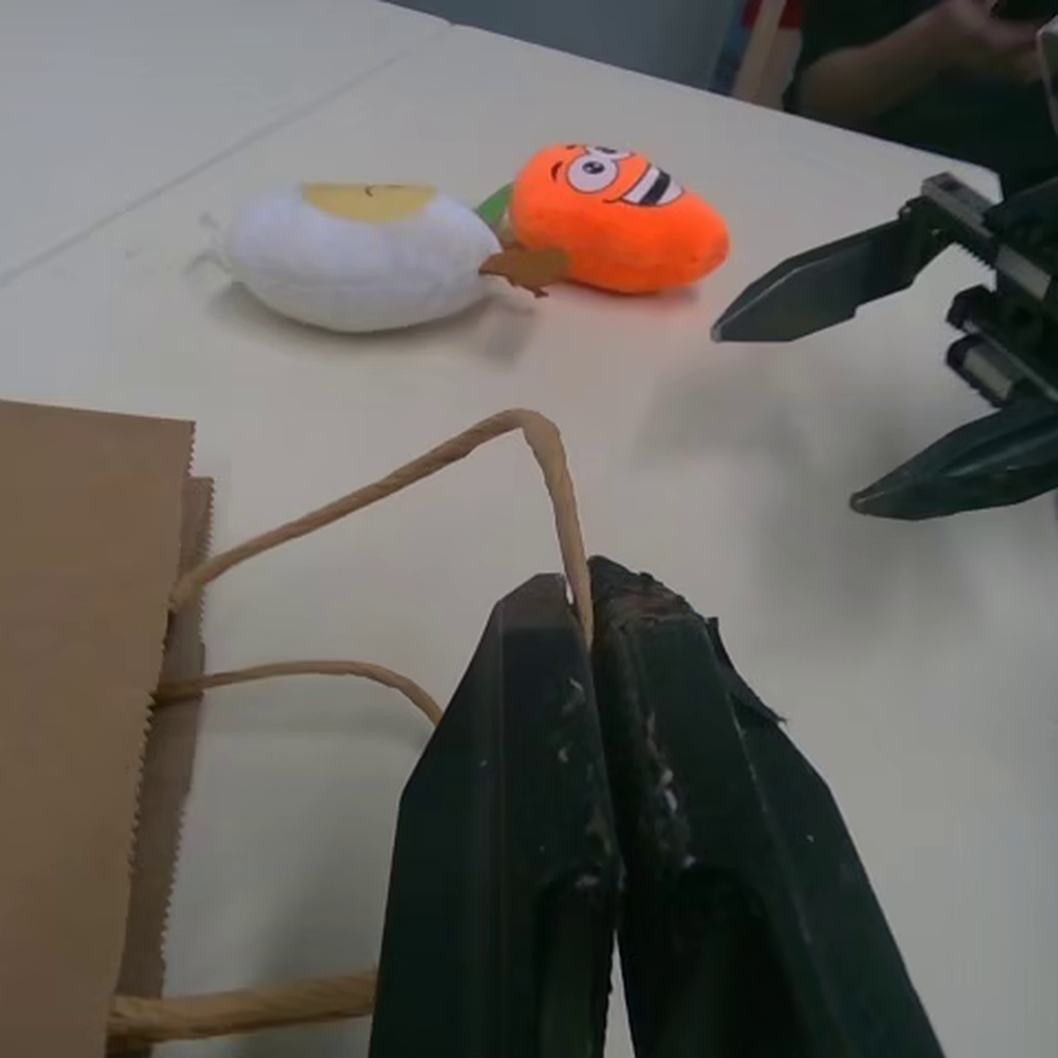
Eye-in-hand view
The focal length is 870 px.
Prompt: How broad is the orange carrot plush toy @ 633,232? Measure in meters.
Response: 0.056

